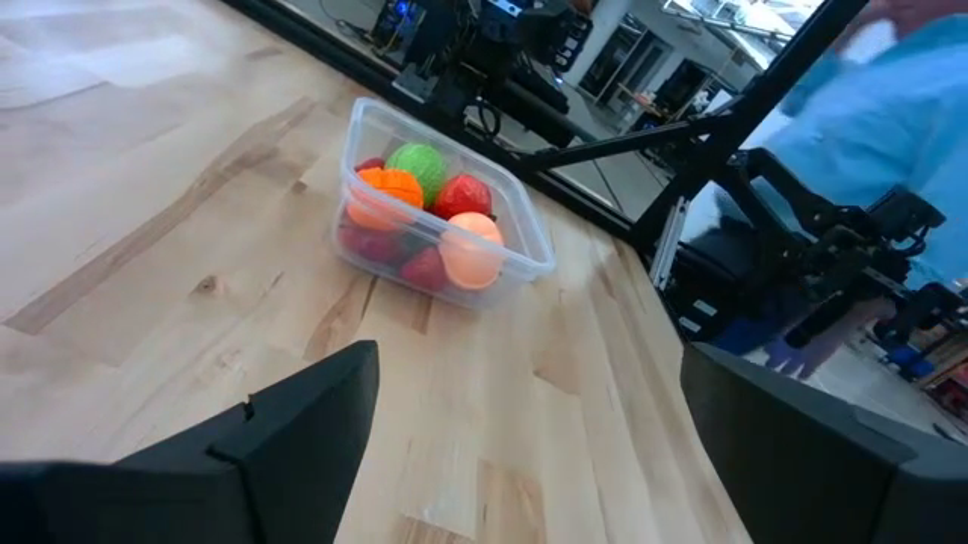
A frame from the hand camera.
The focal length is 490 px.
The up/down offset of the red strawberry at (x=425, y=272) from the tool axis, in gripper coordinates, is 5.7 cm down.
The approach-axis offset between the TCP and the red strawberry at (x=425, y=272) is 22.2 cm.
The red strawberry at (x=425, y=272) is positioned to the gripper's left.
